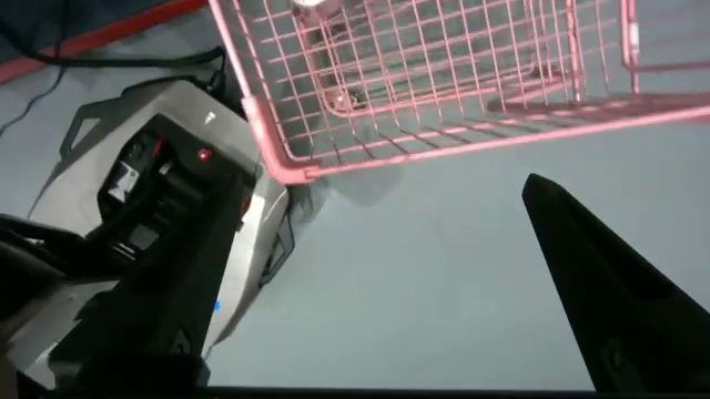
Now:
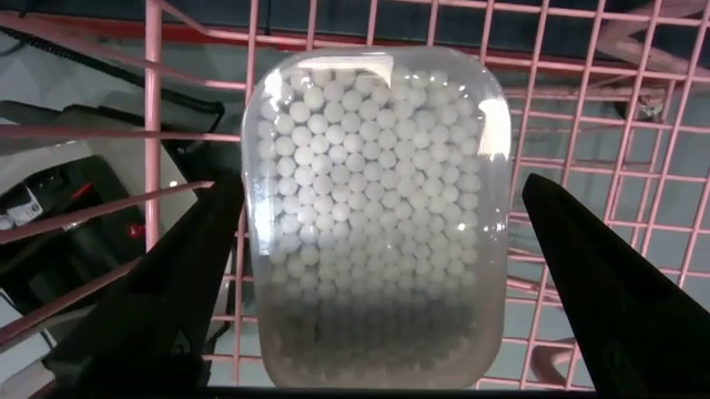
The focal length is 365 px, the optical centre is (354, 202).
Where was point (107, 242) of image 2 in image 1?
[189, 174]
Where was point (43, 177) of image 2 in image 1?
[129, 148]
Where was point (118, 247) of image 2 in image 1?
[197, 176]
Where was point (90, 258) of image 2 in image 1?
[183, 191]
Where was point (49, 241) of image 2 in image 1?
[153, 186]
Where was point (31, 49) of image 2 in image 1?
[71, 69]
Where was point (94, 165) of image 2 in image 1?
[158, 123]
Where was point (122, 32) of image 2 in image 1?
[126, 30]
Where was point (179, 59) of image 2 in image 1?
[173, 33]
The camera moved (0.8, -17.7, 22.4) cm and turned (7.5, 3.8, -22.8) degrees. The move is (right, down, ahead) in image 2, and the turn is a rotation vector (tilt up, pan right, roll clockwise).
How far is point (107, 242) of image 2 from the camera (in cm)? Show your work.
In image 1: (189, 174)
Lens distortion: small
Corrected for the turn = (189, 174) rotated by (-7.5, -3.8, 22.8) degrees = (177, 153)
Disparity in y = 153 - 242 = -89 px
Pixels from centre = 153 - 202 = -49 px
Depth = (focal length * move down - pixels from centre * move ahead) / disparity = (365 * (-17.7) - (-49) * 22.4) / (-89) = (-6460.5 - (-1097.6)) / (-89) = -5362.9 / (-89) = 60.3 cm
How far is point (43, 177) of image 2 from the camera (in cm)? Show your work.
In image 1: (129, 148)
Lens distortion: small
Corrected for the turn = (129, 148) rotated by (-7.5, -3.8, 22.8) degrees = (132, 105)
Disparity in x = 132 - 43 = 89 px
Pixels from centre = 132 - 354 = -222 px
Depth = (focal length * move right - pixels from centre * move ahead) / disparity = (365 * 0.8 - (-222) * 22.4) / 89 = (292 - (-4972.8)) / 89 = 5264.8 / 89 = 59.2 cm
